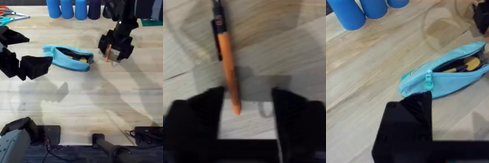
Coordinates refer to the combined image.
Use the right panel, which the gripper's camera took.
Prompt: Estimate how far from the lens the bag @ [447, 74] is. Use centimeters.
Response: Looks like 36.5 cm.

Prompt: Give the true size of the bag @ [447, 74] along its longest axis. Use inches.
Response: Probably 9.1 in.

